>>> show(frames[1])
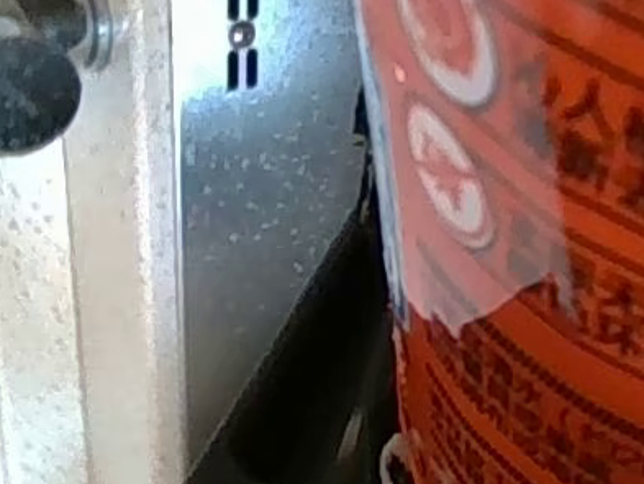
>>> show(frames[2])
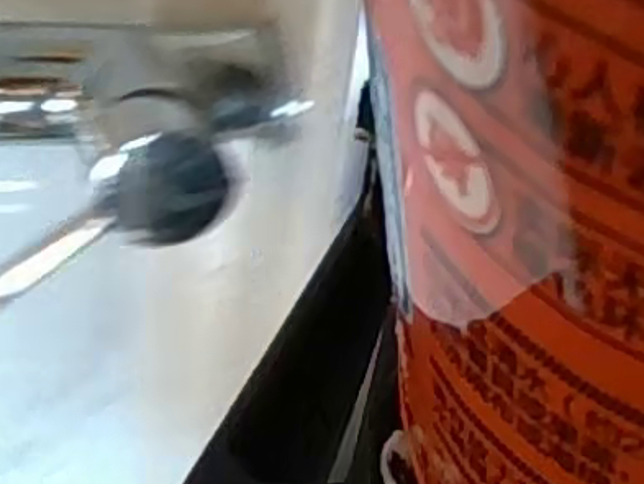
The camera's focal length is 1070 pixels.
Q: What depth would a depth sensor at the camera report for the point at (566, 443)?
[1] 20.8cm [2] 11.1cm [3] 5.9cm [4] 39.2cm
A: 3
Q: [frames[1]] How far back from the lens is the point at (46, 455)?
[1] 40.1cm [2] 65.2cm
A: 2
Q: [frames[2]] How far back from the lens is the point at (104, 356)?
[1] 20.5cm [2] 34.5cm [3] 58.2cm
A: 3
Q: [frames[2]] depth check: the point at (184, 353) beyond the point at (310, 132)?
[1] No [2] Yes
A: 2
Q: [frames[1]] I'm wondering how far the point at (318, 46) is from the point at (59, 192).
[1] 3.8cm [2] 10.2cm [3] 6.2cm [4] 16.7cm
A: 4
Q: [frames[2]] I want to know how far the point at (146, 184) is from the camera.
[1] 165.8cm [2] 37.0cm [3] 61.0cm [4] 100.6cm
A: 2
